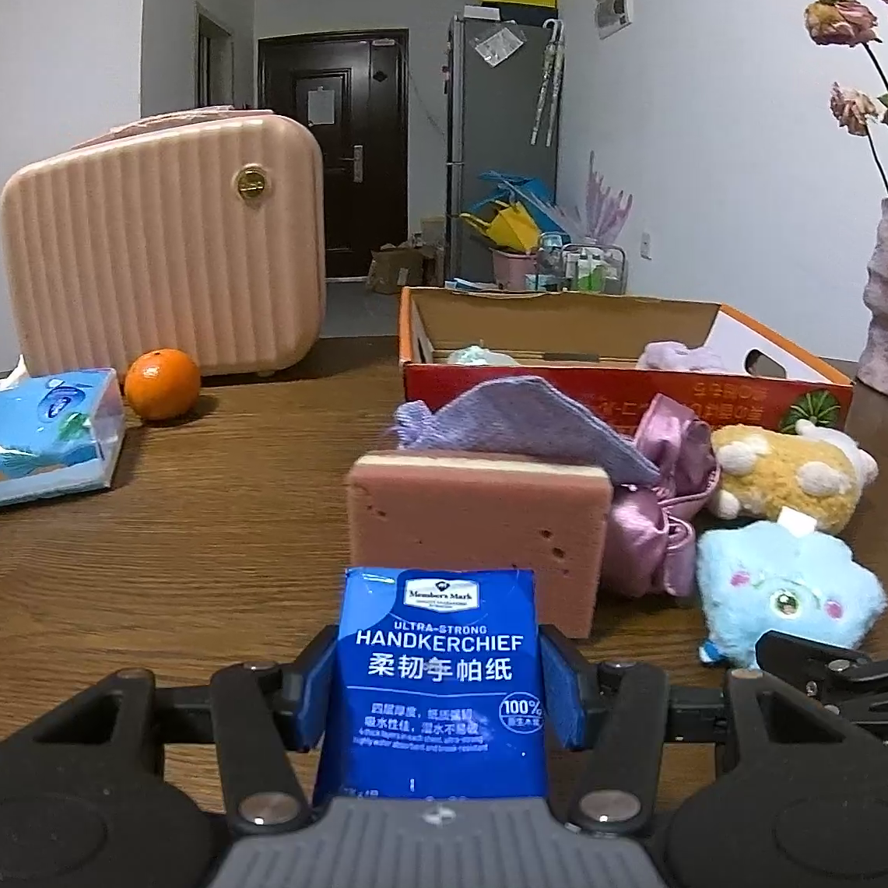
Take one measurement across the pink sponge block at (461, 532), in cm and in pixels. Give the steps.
Actual span ≈ 9.9 cm
Opposite edges: (348, 514), (601, 555)
Apparent span = √((601 - 348)² + (555 - 514)²) = 256 px
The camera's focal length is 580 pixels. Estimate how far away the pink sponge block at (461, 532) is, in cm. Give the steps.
Depth = focal length × actual span / apparent span = 580 × 9.9 / 256 = 22.4 cm
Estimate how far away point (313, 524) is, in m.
0.317
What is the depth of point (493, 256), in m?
2.721
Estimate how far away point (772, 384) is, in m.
0.341
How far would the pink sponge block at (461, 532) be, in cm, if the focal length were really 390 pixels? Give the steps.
Depth = focal length × actual span / apparent span = 390 × 9.9 / 256 = 15.1 cm
